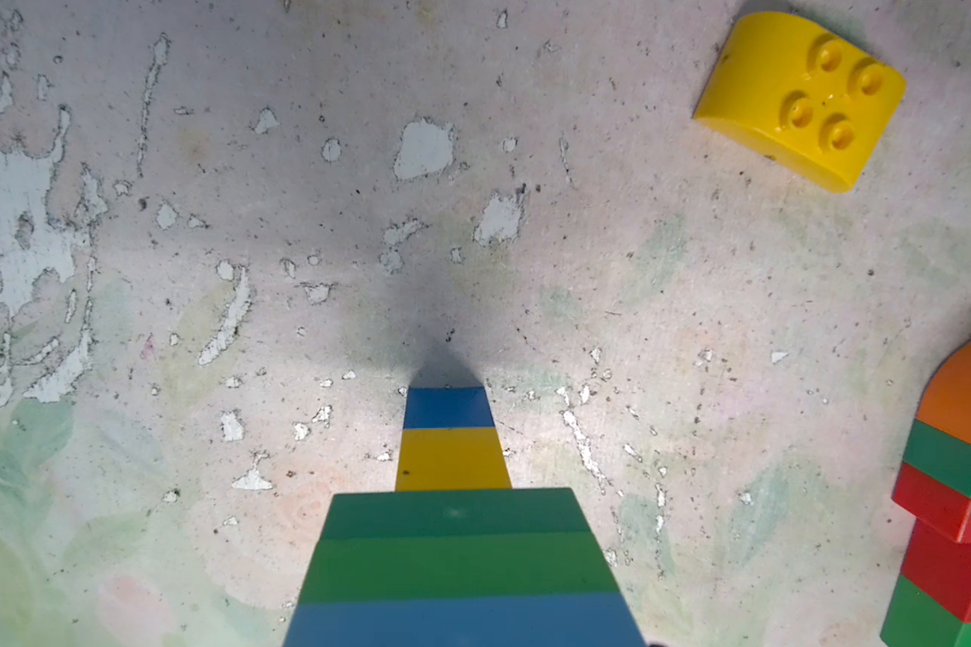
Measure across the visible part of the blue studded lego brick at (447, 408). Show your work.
Physical size ~ 3.0 cm
Edges: (406, 409), (489, 407)
Apparent size = sqrt((489 - 406)**2 + (409 - 407)**2) = 83 px
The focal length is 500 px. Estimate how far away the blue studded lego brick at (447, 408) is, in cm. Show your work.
Distance from the camera = focal length * physical size / apparent size = 500 * 3.0 / 83 = 18.1 cm
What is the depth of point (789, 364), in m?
0.201
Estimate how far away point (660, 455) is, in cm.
21.2
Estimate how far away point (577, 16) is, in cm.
16.1
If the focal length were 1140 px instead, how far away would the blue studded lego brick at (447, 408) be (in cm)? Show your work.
Distance from the camera = focal length * physical size / apparent size = 1140 * 3.0 / 83 = 41.2 cm
